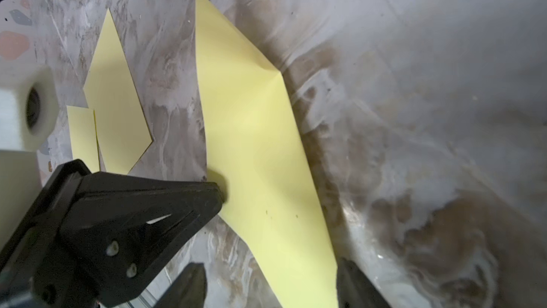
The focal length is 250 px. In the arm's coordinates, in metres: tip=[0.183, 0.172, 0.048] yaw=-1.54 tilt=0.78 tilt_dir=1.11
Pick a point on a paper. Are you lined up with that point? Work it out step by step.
Paper: pixel (252, 141)
Spot straight below the gripper: (320, 238)
Error right in the picture ≈ -0.045 m
Error up in the picture ≈ 0.039 m
Picture right, in the arm's axes = (cos(yaw), sin(yaw)) = (cos(-1.54), sin(-1.54)) = (0.031, -1.000)
Picture up, in the arm's axes = (-sin(yaw), cos(yaw)) = (1.000, 0.031)
Move = error right × picture right + error up × picture up = -0.045 × (0.031, -1.000) + 0.039 × (1.000, 0.031) = (0.038, 0.046) m
New position = tip + move = (0.183, 0.172) + (0.038, 0.046) = (0.221, 0.218) m
Distance to move = √(0.038² + 0.046²) = 0.060 m
Lined up (within 0.02 m)? 0.060 ≥ 0.02, so no
